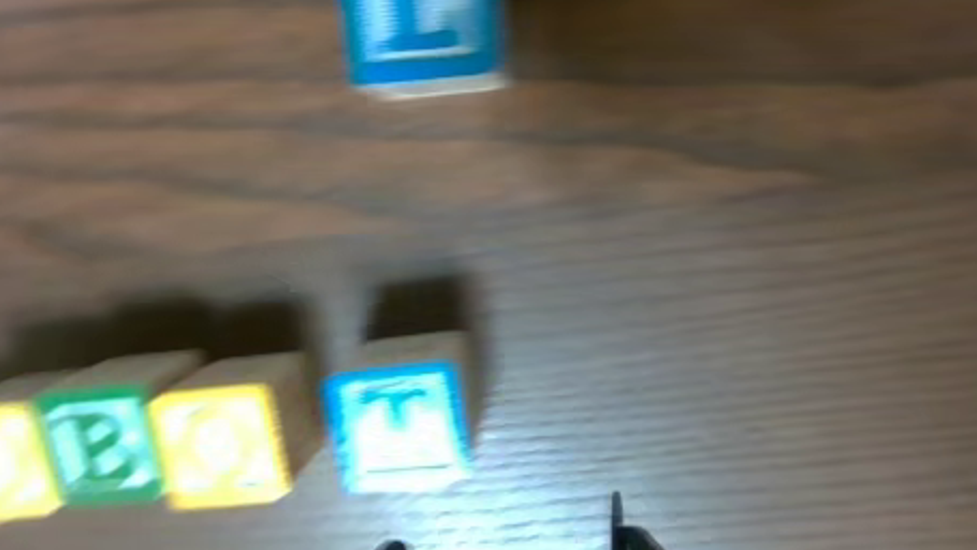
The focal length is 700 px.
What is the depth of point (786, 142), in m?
0.172
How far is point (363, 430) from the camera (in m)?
0.165
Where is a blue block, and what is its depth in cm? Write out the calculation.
Position in the image: (426, 20)
Endpoints: (344, 30), (502, 21)
Span in the image = √((502 - 344)² + (30 - 21)²) = 158 px
Actual span ≈ 3.3 cm
Depth = focal length × actual span / span in the image = 700 × 3.3 / 158 = 14.6 cm
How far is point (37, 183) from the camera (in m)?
0.189
